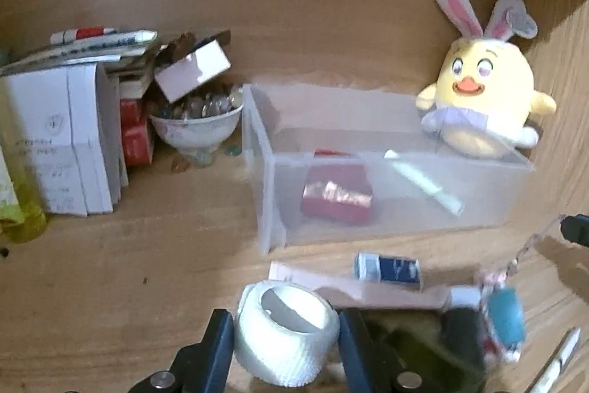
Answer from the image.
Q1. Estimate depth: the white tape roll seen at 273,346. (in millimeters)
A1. roughly 101 millimeters

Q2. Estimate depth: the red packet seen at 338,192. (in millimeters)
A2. roughly 217 millimeters

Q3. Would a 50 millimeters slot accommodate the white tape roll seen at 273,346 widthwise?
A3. yep

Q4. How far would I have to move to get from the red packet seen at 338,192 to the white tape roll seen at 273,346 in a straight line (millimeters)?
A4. roughly 139 millimeters

